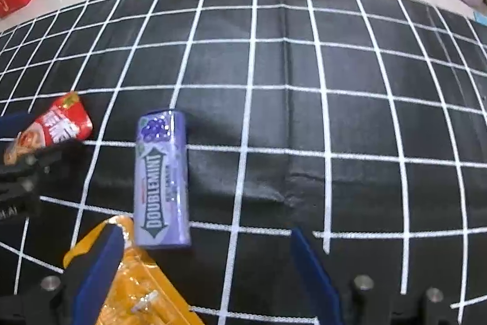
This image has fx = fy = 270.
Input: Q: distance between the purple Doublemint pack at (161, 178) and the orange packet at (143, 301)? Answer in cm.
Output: 6.8 cm.
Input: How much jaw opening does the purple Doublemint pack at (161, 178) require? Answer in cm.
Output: 2.9 cm.
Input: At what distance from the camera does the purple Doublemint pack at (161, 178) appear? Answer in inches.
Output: 5.6 in.
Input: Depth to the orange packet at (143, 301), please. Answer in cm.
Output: 12.7 cm.
